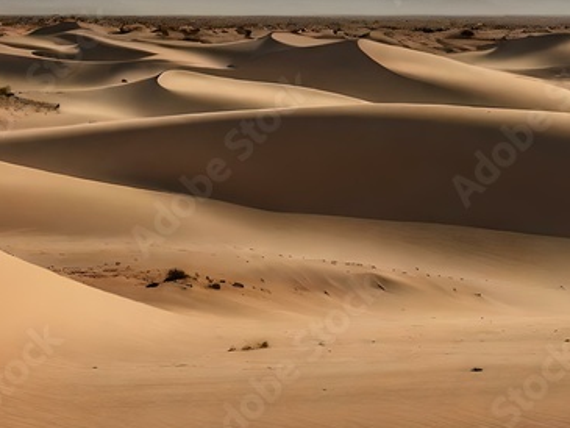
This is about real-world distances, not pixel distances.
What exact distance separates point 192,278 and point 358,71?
3399 centimetres

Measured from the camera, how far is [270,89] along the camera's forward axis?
4797cm

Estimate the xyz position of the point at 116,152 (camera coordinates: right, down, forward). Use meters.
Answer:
(-4.42, -1.64, 28.89)

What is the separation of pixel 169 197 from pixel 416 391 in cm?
1618

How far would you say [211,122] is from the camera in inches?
1171

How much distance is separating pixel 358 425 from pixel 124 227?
14.0 m

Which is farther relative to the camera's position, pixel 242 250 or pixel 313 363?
pixel 242 250

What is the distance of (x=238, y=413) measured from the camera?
9.17 metres

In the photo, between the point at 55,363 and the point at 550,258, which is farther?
the point at 550,258

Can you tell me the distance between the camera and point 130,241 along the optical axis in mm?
20862

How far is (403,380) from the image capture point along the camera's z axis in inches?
396

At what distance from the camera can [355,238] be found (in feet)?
75.3

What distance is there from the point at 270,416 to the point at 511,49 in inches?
2740

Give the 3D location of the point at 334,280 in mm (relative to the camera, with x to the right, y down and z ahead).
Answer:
(851, 1109, 18251)

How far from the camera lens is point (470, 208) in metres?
24.4

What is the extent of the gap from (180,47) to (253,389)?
186 feet

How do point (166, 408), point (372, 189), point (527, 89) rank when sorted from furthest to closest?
point (527, 89) > point (372, 189) > point (166, 408)

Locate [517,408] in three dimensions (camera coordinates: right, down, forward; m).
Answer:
(1.92, 1.60, 8.89)

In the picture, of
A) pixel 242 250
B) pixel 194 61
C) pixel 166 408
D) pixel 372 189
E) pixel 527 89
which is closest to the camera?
pixel 166 408

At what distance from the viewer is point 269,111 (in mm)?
30126

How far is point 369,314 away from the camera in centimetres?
1636

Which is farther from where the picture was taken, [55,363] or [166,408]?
[55,363]

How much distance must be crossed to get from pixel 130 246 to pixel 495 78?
32.5 metres
